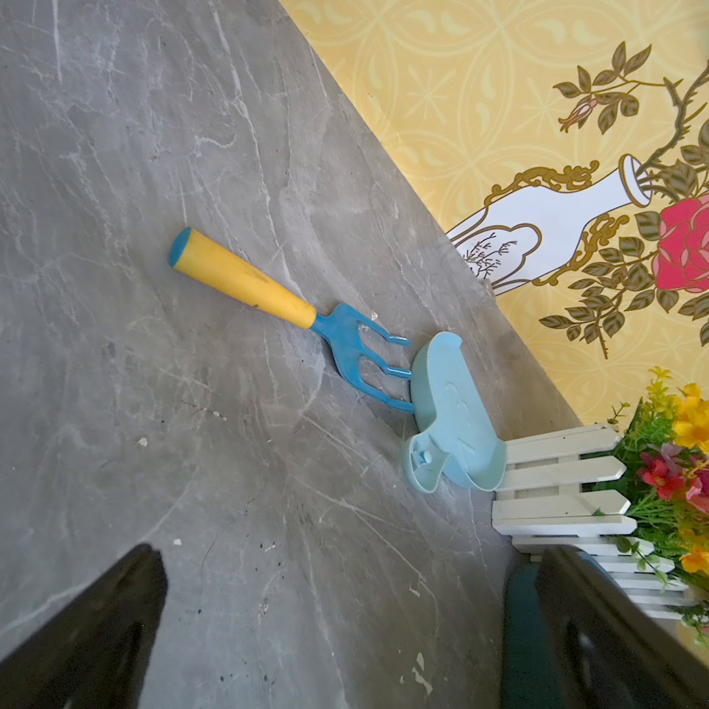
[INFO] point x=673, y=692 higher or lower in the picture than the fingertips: lower
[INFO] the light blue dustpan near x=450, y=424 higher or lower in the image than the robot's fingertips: higher
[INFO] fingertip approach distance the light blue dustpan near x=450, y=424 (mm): 254
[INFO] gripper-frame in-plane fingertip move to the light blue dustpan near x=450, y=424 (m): right 0.105, down 0.155
